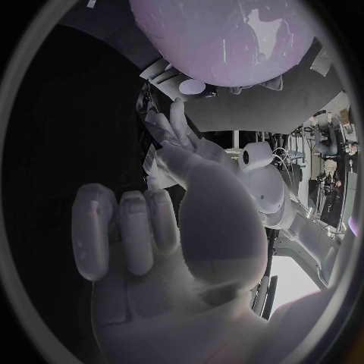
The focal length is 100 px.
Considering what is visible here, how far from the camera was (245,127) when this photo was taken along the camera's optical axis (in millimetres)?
475

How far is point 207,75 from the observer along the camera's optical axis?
70 millimetres

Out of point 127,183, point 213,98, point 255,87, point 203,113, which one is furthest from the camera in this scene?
point 127,183

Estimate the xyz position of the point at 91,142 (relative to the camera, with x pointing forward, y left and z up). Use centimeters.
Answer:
(35.4, 40.6, 14.6)

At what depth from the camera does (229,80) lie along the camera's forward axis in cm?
6.7

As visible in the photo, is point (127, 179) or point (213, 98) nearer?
point (213, 98)

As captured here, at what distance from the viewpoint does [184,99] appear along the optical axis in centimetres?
33.5

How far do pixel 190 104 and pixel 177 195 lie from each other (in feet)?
2.586

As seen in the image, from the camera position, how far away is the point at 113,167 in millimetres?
472

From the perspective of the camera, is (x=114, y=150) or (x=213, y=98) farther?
(x=114, y=150)

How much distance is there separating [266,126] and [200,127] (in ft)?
1.256

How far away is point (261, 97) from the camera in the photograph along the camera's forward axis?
24.2 centimetres

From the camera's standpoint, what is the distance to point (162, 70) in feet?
0.691

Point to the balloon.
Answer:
[220, 39]

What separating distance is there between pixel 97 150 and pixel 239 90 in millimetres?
599

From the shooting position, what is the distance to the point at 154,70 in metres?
0.207

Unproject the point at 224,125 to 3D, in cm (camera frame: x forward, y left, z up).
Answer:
(51.8, -26.2, 25.7)

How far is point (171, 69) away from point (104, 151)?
1.403 ft
